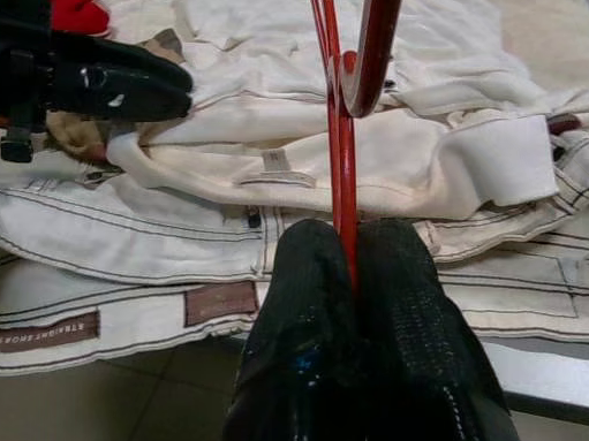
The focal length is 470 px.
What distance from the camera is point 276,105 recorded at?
0.293 meters

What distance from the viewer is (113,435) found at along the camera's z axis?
91.2 centimetres

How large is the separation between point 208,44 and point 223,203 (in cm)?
22.4

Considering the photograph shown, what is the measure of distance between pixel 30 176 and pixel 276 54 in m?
0.190

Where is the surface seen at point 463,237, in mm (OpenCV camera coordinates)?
(84, 9, 230)

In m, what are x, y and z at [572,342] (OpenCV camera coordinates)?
(0.127, 0.056, 0.209)

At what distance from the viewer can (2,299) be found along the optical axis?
23.3 cm

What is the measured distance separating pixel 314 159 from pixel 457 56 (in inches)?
7.83

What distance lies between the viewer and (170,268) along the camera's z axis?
0.772 feet

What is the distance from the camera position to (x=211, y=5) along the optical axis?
488 mm

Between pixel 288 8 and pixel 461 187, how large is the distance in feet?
0.960

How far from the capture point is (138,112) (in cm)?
25.0

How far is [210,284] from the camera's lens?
236 millimetres

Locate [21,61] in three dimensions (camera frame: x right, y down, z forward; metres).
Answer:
(-0.122, -0.071, 0.211)

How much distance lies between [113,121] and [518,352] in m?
0.231

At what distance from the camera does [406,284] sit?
7.1 centimetres

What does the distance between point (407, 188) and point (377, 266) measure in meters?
0.179

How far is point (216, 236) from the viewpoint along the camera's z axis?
0.812 feet
